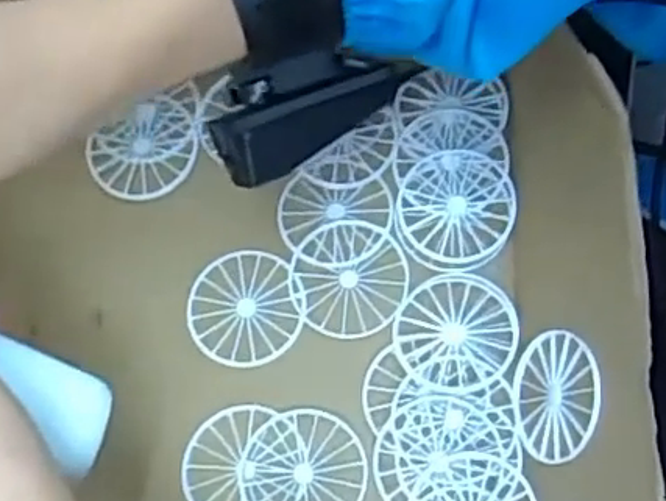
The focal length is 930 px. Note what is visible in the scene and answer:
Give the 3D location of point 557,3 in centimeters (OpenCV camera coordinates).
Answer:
(7.9, -8.6, 32.2)

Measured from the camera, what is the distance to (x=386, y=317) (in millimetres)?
400

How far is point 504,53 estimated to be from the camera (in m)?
0.335

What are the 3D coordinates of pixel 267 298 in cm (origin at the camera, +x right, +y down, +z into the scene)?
(-2.8, 2.1, 40.8)

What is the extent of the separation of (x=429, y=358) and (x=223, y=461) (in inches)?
3.73

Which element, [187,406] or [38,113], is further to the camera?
[187,406]

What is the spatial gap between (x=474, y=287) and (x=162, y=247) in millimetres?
143

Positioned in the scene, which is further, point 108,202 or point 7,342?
point 108,202

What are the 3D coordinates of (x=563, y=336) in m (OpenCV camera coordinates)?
(0.091, 0.034, 0.363)

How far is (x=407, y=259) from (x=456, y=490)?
10.0cm

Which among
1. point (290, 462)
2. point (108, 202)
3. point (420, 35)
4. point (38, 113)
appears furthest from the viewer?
point (108, 202)

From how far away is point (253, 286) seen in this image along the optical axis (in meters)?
0.411

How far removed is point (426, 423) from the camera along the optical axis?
1.239 feet

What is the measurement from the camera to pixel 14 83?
11.11 inches

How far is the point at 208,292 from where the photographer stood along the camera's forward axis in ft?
1.348

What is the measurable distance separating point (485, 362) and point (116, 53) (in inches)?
7.50

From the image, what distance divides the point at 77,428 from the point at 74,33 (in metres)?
0.129

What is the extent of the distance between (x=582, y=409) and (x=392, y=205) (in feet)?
0.403

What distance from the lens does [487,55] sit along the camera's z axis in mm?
336

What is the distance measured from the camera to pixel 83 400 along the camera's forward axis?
0.325 meters

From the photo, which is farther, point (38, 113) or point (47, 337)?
point (47, 337)

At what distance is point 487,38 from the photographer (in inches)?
13.08

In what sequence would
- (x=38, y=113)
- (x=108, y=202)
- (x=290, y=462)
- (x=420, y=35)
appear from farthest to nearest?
(x=108, y=202) > (x=290, y=462) > (x=420, y=35) > (x=38, y=113)
